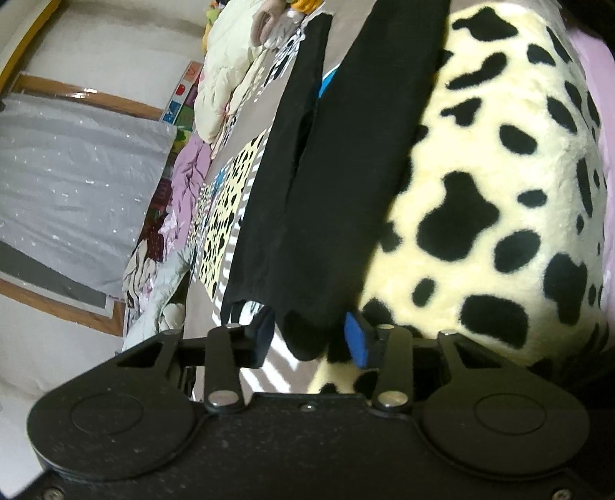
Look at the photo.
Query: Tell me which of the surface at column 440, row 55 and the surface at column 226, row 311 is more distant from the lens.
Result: The surface at column 226, row 311.
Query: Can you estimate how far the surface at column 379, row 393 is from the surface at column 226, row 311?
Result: 31.9 centimetres.
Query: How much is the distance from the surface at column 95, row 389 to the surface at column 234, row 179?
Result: 53.7 centimetres.
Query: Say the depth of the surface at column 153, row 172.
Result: 154.8 centimetres.
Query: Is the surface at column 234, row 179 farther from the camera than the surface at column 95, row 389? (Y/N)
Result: Y.
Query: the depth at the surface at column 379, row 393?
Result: 6.1 centimetres.
